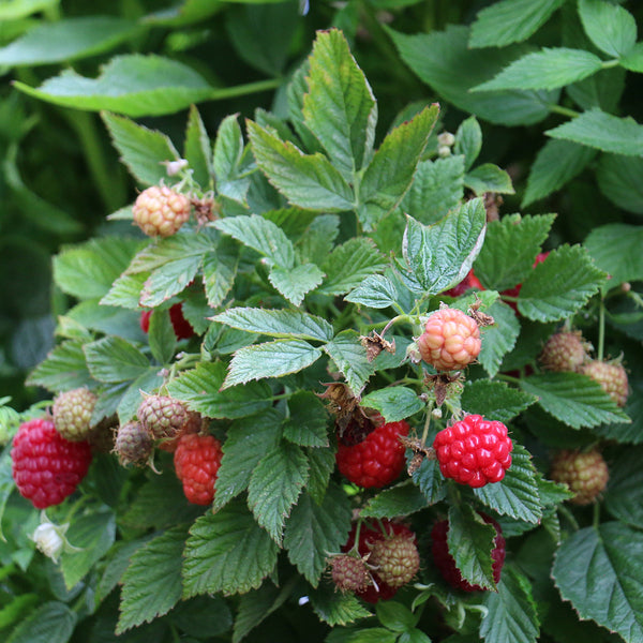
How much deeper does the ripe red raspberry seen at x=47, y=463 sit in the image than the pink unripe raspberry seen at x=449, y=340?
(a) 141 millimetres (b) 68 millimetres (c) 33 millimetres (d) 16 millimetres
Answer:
(b) 68 millimetres
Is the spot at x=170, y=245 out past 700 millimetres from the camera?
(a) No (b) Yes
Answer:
(a) No
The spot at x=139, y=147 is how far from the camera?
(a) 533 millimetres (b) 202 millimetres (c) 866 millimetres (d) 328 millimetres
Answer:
(d) 328 millimetres
